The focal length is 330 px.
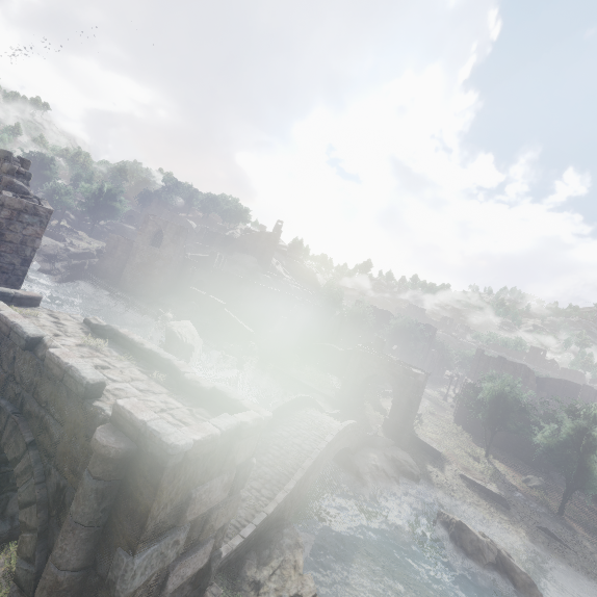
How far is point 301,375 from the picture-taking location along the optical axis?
38653 millimetres

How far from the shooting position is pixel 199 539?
5.96m

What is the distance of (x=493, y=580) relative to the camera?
1888 centimetres

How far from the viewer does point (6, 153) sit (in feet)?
40.8

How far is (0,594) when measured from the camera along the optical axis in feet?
25.1

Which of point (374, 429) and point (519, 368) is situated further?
point (519, 368)

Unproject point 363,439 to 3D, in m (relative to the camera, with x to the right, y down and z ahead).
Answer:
(4.94, 10.59, 25.32)

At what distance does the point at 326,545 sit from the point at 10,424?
16.3m

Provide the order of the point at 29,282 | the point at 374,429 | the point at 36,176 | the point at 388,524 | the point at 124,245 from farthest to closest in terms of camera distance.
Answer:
the point at 36,176, the point at 124,245, the point at 29,282, the point at 374,429, the point at 388,524

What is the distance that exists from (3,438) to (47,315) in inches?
142

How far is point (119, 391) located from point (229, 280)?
5303 centimetres

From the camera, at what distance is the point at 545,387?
72587 millimetres

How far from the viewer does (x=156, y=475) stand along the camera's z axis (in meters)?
4.66

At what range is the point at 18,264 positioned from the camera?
1166cm

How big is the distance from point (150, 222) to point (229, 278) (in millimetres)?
15604

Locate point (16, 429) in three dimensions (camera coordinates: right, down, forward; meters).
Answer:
(-5.06, 2.34, 6.25)

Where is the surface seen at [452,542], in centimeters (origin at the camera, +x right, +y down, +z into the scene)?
(918, 1443, 1997)

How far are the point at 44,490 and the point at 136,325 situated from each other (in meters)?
37.9

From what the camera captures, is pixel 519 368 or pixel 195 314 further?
pixel 519 368

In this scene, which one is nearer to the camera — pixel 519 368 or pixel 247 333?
pixel 247 333

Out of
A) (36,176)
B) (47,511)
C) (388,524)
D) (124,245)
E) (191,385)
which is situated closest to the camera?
(47,511)

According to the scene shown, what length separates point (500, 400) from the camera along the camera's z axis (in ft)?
114

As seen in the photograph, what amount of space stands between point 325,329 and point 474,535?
118ft
